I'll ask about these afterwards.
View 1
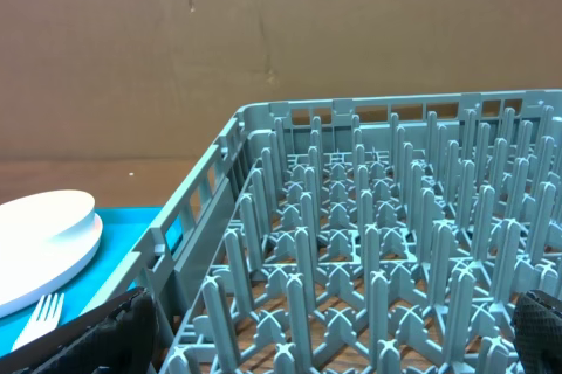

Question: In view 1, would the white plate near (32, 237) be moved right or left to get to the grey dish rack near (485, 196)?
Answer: right

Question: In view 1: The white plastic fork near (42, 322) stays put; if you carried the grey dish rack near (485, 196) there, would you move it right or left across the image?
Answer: left

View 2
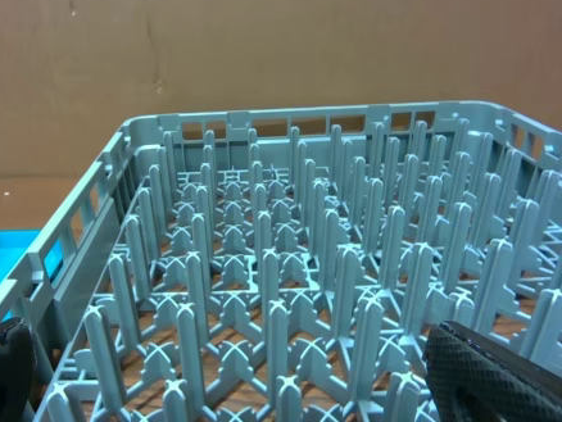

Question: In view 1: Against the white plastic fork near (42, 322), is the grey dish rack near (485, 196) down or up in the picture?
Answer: up

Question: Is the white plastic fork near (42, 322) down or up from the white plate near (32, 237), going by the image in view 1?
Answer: down

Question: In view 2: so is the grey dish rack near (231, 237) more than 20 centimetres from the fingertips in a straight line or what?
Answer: Yes.

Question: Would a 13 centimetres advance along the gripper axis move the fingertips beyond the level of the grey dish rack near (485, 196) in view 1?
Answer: No.

